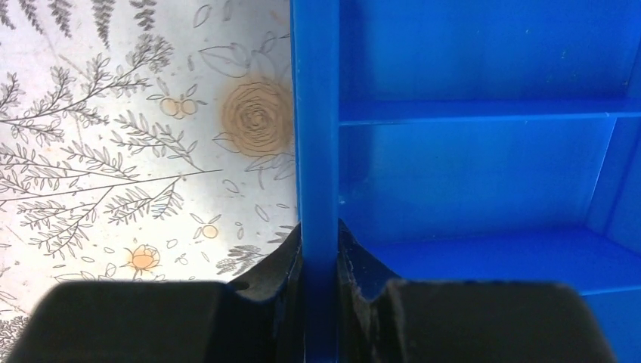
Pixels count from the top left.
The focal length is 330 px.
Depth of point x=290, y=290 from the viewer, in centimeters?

7.5 cm

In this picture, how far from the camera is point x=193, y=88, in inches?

6.8 in

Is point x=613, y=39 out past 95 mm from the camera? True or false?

true

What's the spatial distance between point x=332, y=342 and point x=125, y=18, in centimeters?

17.6 cm

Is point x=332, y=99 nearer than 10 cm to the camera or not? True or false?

true

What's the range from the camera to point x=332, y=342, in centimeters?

11.0 cm

